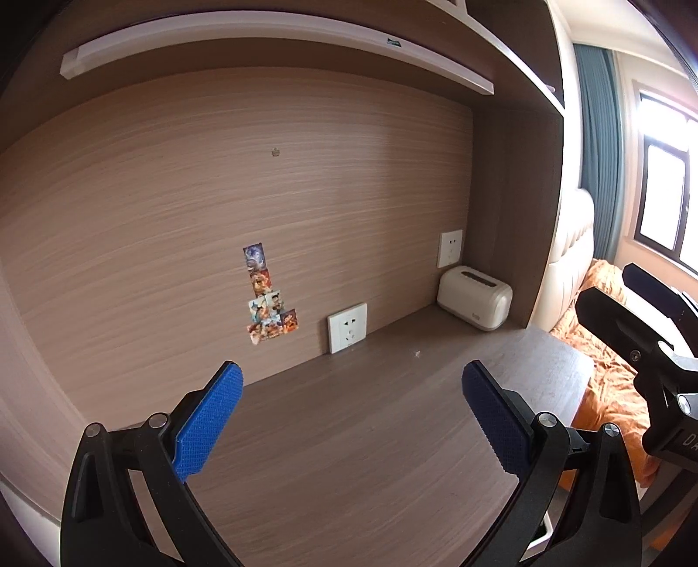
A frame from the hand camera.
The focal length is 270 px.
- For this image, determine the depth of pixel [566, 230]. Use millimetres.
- 737mm
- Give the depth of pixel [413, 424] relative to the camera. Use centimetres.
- 36.5cm
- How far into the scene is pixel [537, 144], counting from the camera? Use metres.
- 0.390m
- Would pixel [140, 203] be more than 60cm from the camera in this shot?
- No
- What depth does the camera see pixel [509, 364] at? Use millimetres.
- 456mm
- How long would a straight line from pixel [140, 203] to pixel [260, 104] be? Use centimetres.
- 19.5cm
